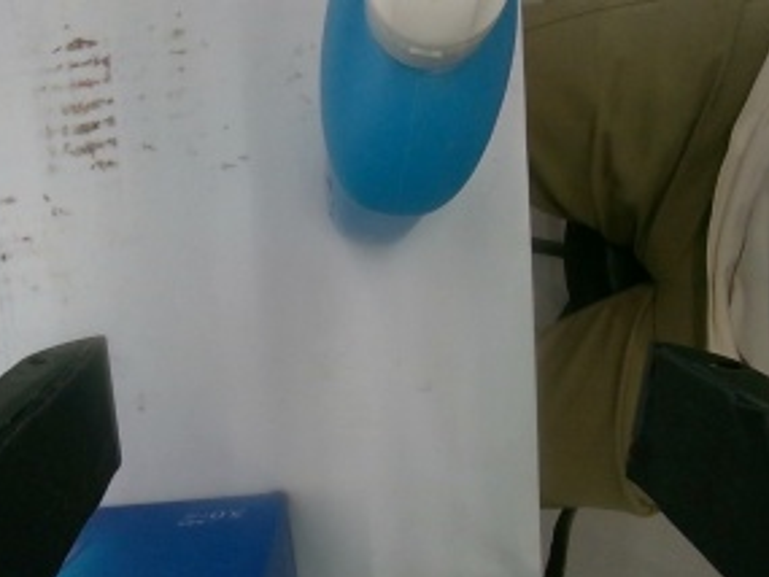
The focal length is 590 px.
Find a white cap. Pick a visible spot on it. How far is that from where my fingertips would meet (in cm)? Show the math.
Where the fingertips would meet: at (363, 363), depth ≈ 11.4 cm
White cap: at (430, 33), depth ≈ 13.0 cm
Ahead = object depth - fingertip depth = 13.0 - 11.4 = 1.6 cm
Right of the fingertips ≈ 1.7 cm
Down from the fingertips ≈ -7.3 cm
Distance = √(ahead² + right² + down²) = √(1.6² + 1.7² + (-7.3)²) = 7.7 cm
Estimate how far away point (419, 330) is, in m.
0.325
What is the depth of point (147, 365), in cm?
33.2
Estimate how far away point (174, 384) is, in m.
0.332
